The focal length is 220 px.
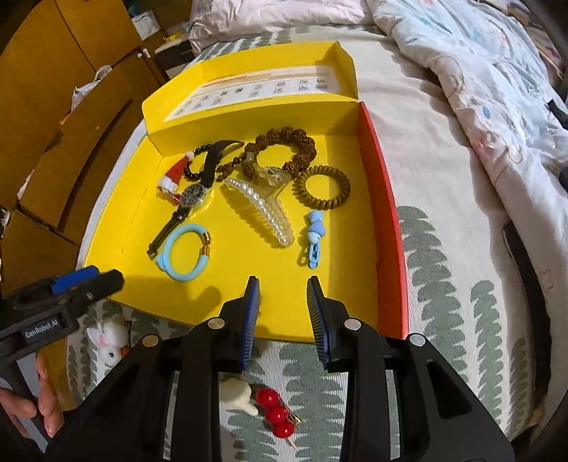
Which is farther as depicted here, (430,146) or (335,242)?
(430,146)

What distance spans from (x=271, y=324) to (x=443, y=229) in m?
0.197

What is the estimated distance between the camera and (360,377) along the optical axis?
51mm

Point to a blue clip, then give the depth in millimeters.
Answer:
[314, 238], 188 millimeters

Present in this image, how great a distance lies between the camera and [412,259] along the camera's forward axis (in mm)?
178

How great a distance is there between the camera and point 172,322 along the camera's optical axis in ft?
0.674

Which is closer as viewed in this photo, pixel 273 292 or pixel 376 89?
pixel 273 292

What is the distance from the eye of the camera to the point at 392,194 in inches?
5.93

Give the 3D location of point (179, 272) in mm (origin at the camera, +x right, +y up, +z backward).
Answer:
(-108, -47, -214)

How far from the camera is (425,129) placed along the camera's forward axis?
249mm

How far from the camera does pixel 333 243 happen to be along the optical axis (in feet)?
0.645

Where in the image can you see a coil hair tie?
(321, 188)

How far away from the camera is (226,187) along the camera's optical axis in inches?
10.06

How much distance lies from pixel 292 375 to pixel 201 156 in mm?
303

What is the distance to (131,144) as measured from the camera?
15.18 inches

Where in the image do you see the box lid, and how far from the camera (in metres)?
(256, 82), 0.319 metres

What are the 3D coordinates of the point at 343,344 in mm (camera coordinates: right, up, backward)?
(23, -44, -72)

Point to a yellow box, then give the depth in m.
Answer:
(117, 227), 0.246 m

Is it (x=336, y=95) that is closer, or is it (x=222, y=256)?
(x=222, y=256)

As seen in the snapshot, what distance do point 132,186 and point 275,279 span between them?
0.256m

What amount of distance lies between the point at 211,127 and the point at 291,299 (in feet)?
0.823

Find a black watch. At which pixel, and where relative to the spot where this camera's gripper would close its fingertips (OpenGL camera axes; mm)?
[194, 195], offset (-107, 76, -123)

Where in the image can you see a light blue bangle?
(185, 252)
